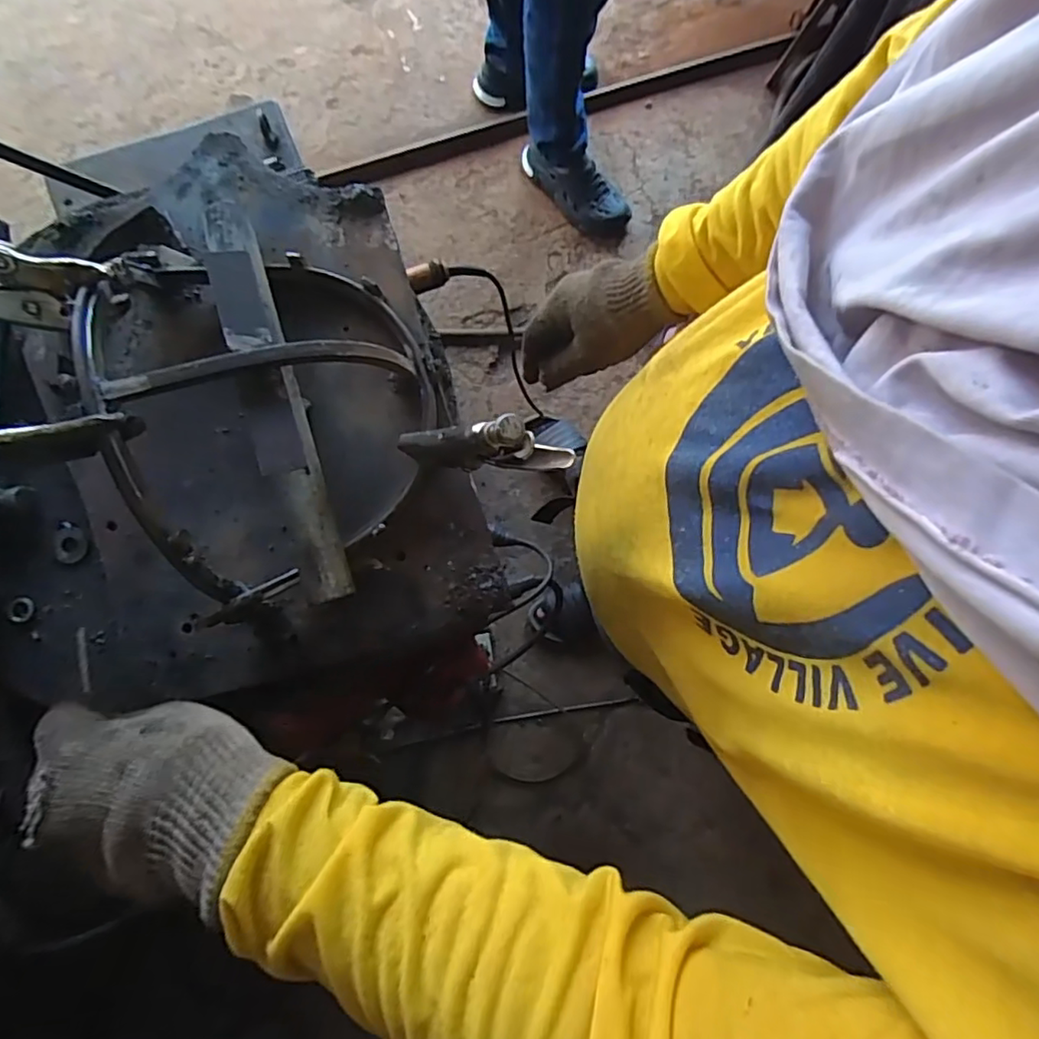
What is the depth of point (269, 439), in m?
0.34
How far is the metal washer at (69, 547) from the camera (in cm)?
47.3
